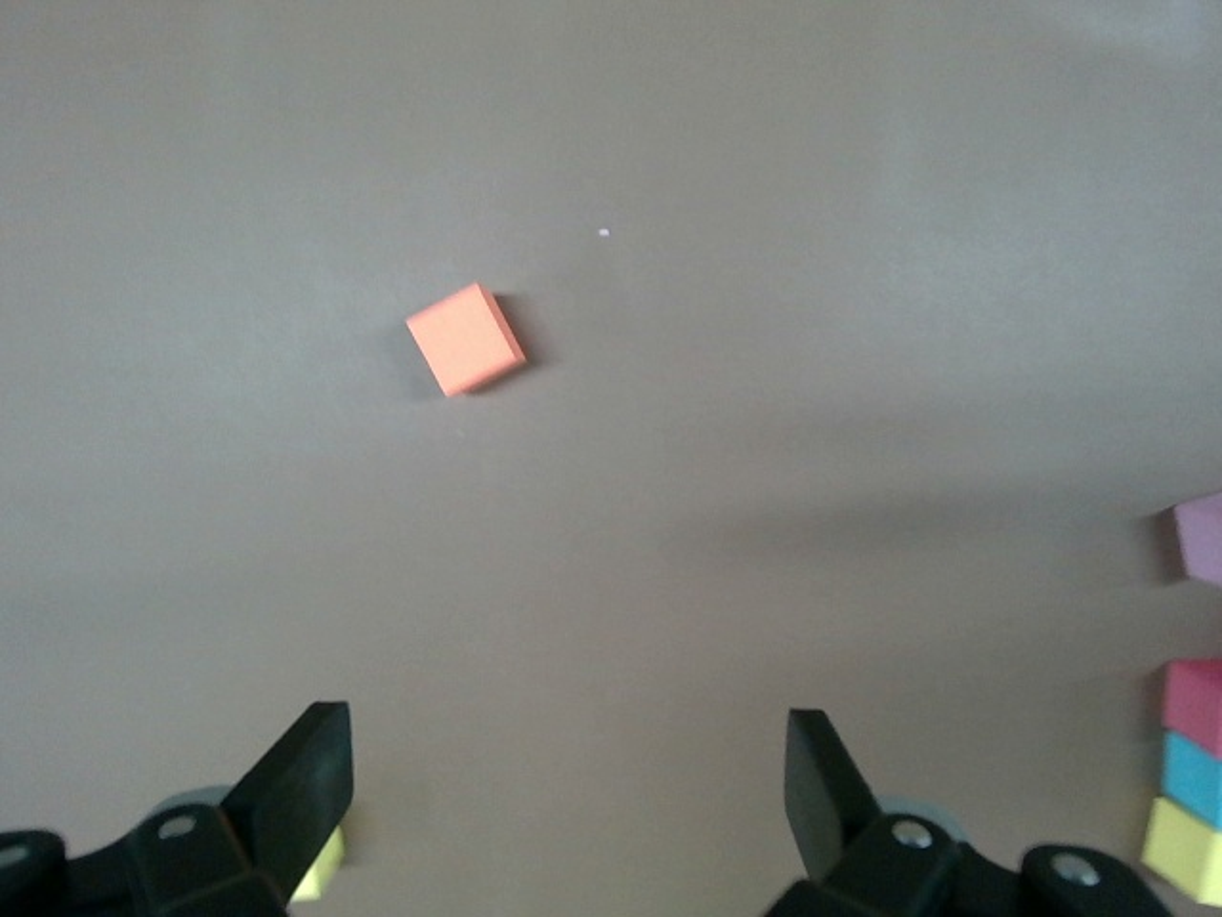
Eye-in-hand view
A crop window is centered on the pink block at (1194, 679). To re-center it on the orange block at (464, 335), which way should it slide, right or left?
Left.
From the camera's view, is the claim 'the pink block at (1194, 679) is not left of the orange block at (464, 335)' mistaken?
No.
